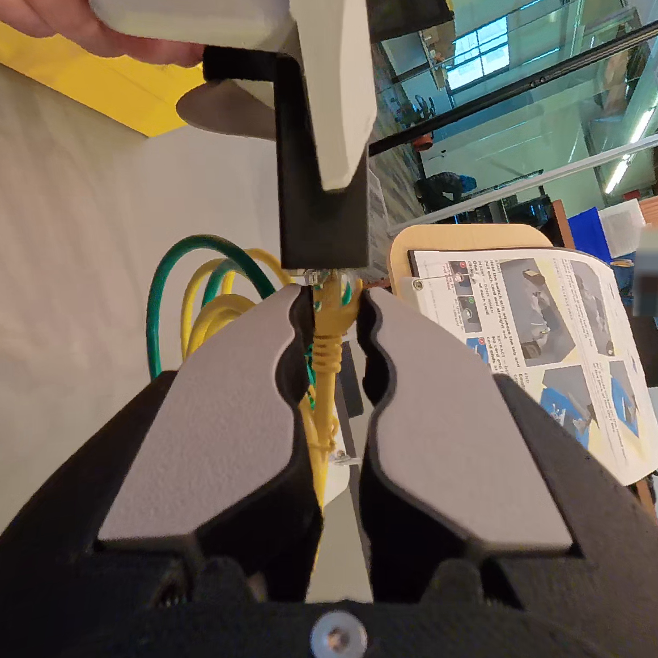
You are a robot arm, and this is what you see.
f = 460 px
<question>For the instruction sheet @ column 534, row 349 and the switch @ column 322, row 219, how much farther from the camera is the first?
1) 824 mm 2) 185 mm 3) 391 mm 4) 1738 mm</question>
<answer>3</answer>
<question>For the surface at column 341, row 251 and the surface at column 29, row 536, how much farther from the camera is the first?
1) 117 mm 2) 54 mm 3) 25 mm 4) 11 mm</question>
<answer>2</answer>
<question>For the surface at column 3, row 211 and the surface at column 377, row 306, how much farther from the camera is the first?
1) 162 mm 2) 95 mm 3) 56 mm</question>
<answer>1</answer>
<question>For the surface at column 533, row 374 and the surface at column 29, row 68, how much farther from the camera is the first?
1) 58 mm 2) 192 mm 3) 349 mm 4) 106 mm</question>
<answer>2</answer>
<question>Estimate the camera's range to the surface at column 477, row 487.
1) 70 mm 2) 99 mm 3) 49 mm</question>
<answer>1</answer>
<question>how far apart the surface at column 3, row 211 and the switch @ column 322, row 219
1) 154 mm 2) 422 mm 3) 255 mm</question>
<answer>3</answer>
<question>Can you measure the surface at column 29, row 536 to the instruction sheet @ column 534, row 349?
1) 258 mm 2) 1047 mm 3) 2110 mm 4) 519 mm</question>
<answer>4</answer>
